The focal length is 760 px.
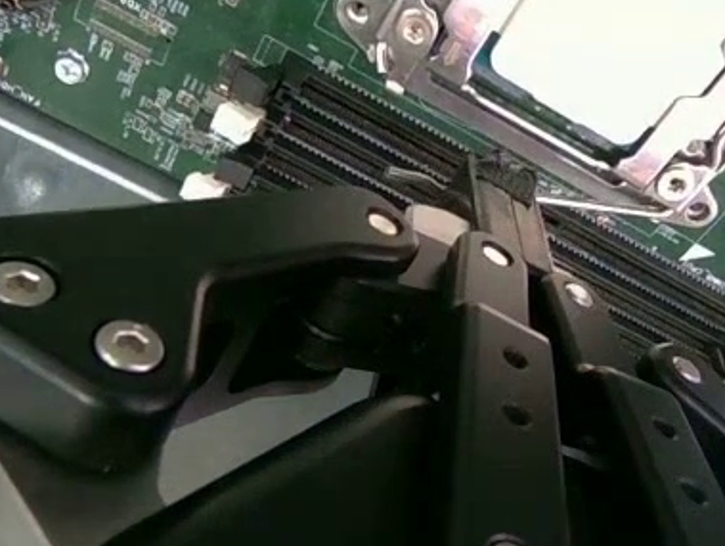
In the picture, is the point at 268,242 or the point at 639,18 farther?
the point at 639,18

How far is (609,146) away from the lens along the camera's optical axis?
0.547 feet

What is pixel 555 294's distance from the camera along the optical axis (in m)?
0.12

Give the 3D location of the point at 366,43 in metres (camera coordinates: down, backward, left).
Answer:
(-0.050, -0.165, -0.001)

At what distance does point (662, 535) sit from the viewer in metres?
0.07

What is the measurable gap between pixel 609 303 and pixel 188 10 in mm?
126

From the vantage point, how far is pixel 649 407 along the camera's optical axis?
0.310ft

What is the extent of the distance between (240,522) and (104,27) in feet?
0.46

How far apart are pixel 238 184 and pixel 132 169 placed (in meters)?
0.04

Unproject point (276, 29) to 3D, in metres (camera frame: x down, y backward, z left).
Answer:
(-0.054, -0.169, 0.019)

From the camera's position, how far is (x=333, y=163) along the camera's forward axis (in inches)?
7.21

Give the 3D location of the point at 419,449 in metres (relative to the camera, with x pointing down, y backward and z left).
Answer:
(0.019, -0.082, -0.006)

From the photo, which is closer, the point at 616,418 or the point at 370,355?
the point at 616,418

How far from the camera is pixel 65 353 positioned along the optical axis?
71 millimetres

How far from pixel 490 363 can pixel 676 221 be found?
0.11 m

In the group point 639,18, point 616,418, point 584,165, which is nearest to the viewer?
point 616,418

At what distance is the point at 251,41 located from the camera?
6.74 inches

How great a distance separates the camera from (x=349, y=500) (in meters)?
0.07

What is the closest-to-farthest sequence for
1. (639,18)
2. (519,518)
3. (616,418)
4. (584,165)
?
1. (519,518)
2. (616,418)
3. (639,18)
4. (584,165)

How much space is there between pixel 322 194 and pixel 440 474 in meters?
0.05

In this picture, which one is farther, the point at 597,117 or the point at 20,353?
the point at 597,117

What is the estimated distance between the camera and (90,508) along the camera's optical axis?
0.07 metres
